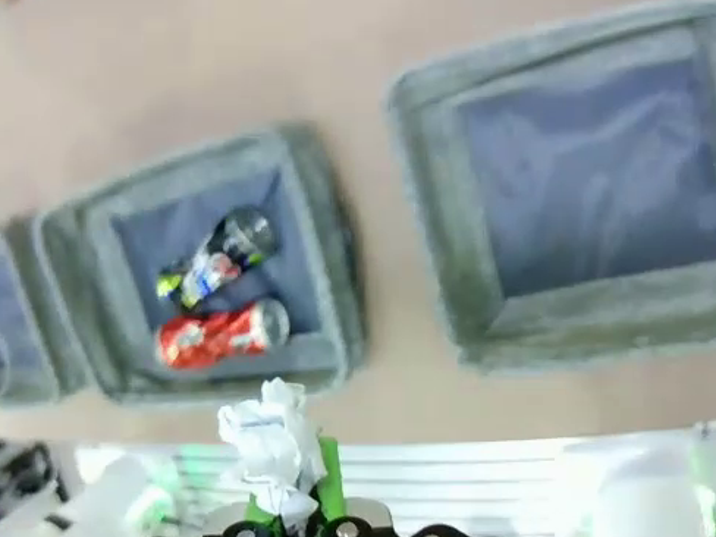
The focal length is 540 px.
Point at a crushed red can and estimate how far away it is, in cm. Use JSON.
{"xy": [191, 342], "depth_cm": 50.6}
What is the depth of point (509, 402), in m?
0.44
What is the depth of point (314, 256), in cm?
39.3
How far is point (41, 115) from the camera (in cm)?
54.7
